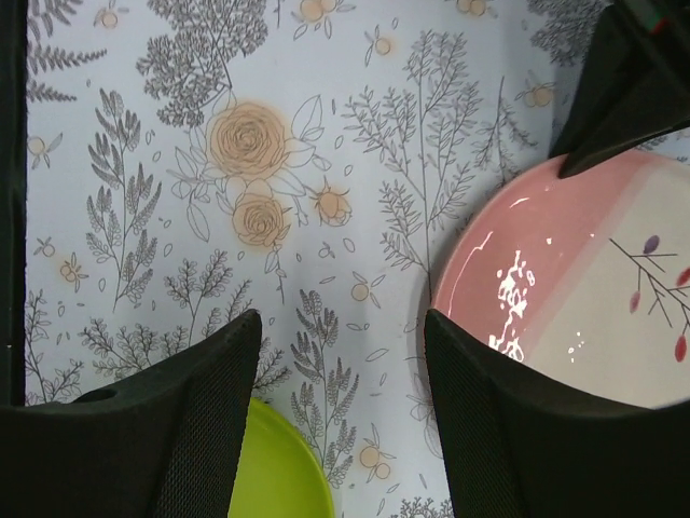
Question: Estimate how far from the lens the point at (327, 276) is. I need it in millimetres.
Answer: About 225 millimetres.

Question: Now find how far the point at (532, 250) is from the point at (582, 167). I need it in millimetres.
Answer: About 49 millimetres.

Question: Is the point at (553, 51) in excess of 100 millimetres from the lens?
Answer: Yes.

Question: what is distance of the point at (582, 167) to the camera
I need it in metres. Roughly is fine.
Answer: About 0.22 metres.

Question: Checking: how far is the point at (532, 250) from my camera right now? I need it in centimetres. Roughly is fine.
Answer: About 23 centimetres.

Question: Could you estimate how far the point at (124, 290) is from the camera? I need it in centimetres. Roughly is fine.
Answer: About 21 centimetres.

